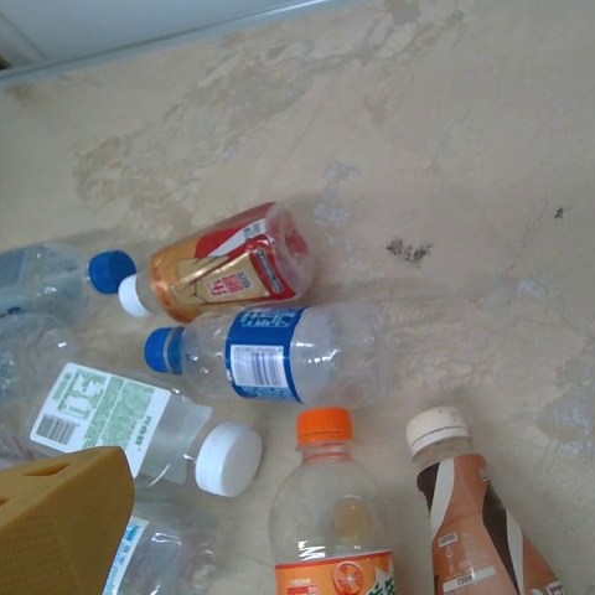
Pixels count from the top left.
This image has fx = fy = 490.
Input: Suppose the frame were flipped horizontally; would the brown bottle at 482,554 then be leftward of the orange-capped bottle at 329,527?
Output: yes
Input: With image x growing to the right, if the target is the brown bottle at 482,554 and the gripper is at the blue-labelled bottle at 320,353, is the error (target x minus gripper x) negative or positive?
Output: positive
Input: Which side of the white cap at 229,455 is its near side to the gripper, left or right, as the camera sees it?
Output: right
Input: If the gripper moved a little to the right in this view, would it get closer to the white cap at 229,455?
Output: no
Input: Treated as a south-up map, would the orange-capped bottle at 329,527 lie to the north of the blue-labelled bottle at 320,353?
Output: yes
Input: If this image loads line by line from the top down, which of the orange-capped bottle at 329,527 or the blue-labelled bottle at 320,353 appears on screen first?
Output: the blue-labelled bottle
